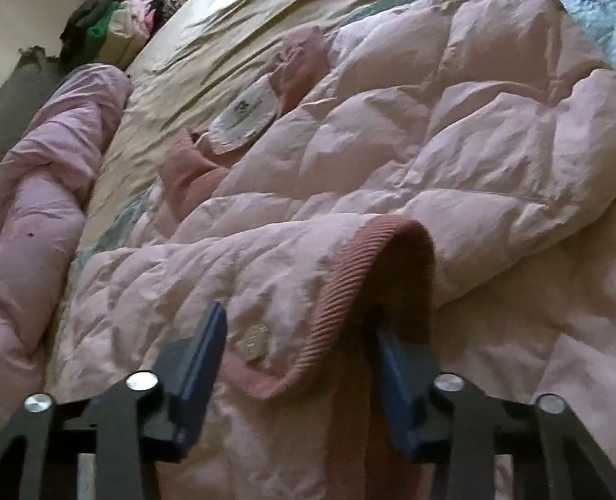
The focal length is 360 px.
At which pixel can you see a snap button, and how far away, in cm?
(252,341), 13.4 cm

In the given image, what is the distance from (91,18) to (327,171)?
193.6 cm

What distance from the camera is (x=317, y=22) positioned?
0.393 metres

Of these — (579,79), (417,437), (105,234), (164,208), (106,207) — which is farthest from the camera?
(106,207)

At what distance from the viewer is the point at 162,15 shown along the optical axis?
4.856 feet

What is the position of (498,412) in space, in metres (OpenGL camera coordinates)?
(0.043, -0.038, -0.068)

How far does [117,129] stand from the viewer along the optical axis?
3.221 feet

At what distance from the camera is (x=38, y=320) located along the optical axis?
67.4 cm

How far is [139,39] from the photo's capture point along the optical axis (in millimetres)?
1448

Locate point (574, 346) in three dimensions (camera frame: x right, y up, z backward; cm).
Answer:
(10.5, -4.0, -11.1)

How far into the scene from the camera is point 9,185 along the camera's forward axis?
71.9cm

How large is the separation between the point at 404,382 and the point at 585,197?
0.105 metres

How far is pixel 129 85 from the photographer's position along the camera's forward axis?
1.059 m

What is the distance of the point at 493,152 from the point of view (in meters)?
0.144

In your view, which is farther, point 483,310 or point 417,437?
point 483,310

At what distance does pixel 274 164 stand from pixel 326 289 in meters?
0.146

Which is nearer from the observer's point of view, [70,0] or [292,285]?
[292,285]

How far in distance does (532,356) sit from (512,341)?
0.011 m
